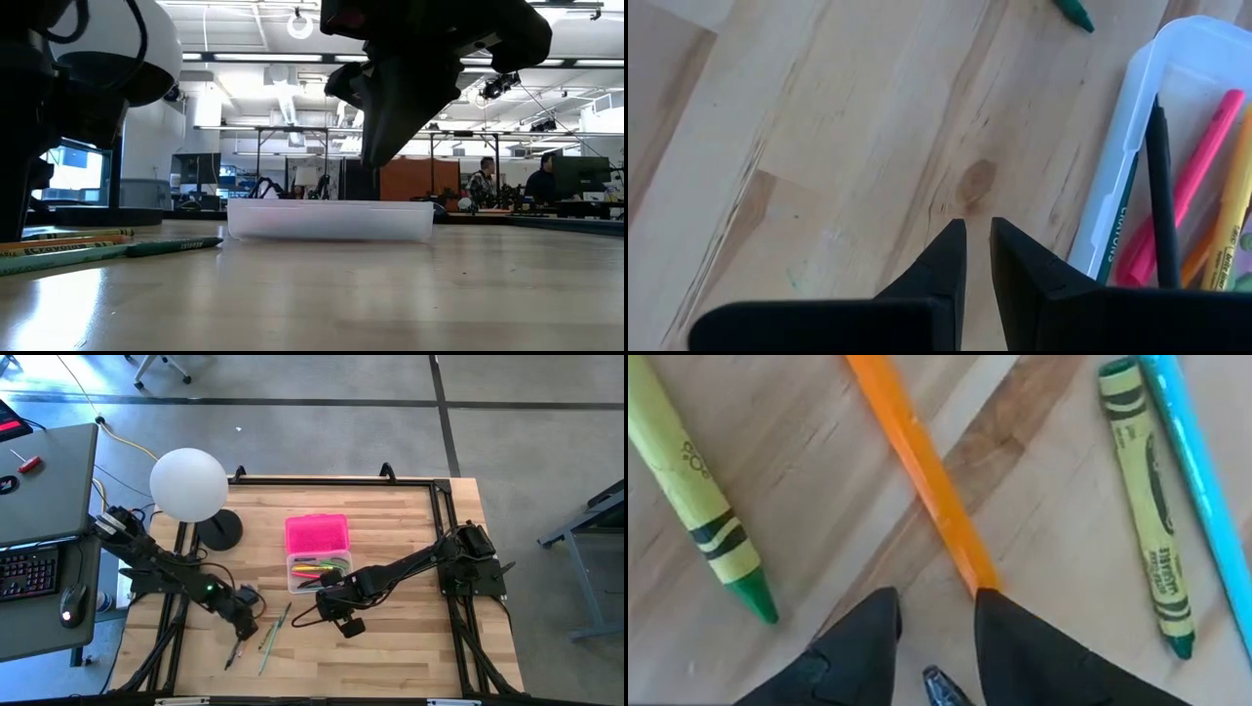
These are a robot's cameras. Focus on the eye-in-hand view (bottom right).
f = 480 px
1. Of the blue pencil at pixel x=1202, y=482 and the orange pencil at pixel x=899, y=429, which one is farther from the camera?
blue pencil
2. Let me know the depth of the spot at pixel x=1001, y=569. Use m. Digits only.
0.106
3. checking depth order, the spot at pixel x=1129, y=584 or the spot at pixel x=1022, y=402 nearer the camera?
spot at pixel x=1022, y=402
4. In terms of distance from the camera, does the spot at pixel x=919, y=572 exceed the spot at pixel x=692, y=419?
yep
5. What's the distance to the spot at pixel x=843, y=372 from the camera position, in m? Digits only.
0.084
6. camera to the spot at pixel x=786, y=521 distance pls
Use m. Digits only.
0.084
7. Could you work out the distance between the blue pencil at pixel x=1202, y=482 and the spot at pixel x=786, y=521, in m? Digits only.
0.098
